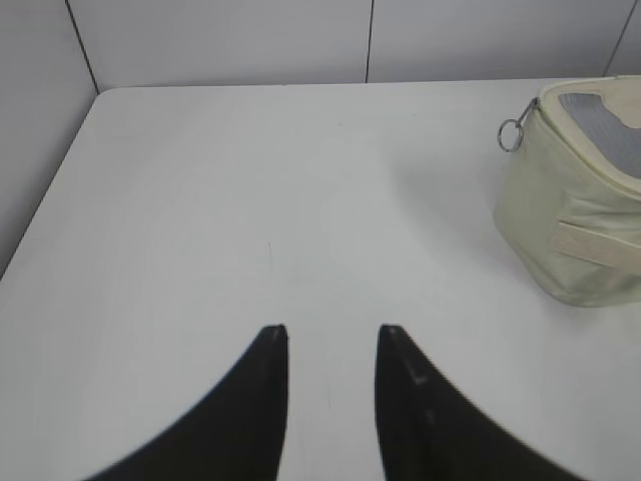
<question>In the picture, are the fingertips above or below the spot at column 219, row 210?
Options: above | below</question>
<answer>below</answer>
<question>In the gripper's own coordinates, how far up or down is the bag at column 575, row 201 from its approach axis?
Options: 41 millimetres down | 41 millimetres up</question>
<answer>41 millimetres down</answer>
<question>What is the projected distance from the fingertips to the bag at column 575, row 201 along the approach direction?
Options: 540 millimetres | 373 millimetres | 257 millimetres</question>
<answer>257 millimetres</answer>
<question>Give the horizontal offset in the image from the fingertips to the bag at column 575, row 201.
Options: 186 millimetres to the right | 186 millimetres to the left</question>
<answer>186 millimetres to the right</answer>
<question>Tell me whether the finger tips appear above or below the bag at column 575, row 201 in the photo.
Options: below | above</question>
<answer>below</answer>
